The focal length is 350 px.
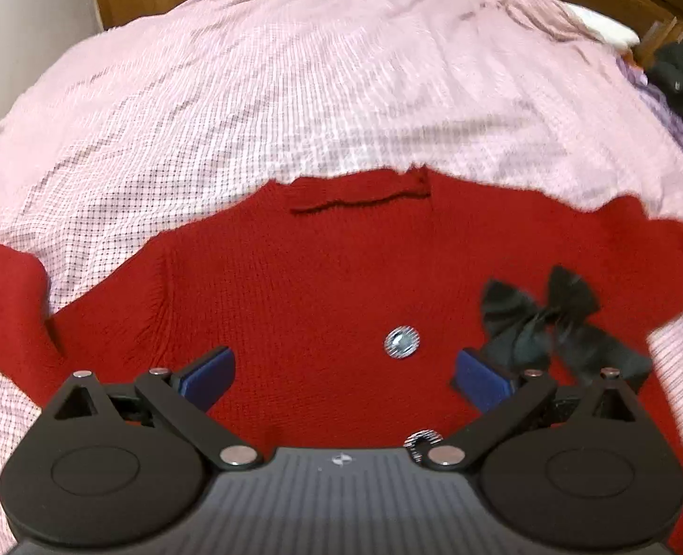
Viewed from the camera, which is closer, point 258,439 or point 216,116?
point 258,439

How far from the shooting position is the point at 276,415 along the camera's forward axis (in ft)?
0.704

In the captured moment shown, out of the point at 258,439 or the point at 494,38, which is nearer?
the point at 258,439

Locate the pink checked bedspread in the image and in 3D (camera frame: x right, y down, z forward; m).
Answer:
(296, 91), at (-0.061, -0.252, 0.437)

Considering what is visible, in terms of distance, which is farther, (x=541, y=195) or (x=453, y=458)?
(x=541, y=195)

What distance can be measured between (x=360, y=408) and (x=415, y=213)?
0.175m

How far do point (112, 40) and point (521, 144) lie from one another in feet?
3.860

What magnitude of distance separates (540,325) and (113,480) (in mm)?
276

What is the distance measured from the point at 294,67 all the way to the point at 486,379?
0.542 meters

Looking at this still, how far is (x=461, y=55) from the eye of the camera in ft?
1.767

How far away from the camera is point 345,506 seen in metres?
0.050

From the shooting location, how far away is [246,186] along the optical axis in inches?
12.83

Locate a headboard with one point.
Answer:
(649,1)

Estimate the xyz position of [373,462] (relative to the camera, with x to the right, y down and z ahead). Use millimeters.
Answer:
(6, 35, 61)

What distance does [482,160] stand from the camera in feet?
1.159

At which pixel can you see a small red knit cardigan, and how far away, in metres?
(307,283), 0.271 metres

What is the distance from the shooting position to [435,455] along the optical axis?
6.2 centimetres

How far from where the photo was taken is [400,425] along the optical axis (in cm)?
21.0

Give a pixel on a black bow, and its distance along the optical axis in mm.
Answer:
(551, 324), 245 mm

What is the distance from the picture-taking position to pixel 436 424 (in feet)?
0.688

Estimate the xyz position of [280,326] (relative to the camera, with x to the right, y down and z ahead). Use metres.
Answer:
(-0.043, 0.035, 0.251)
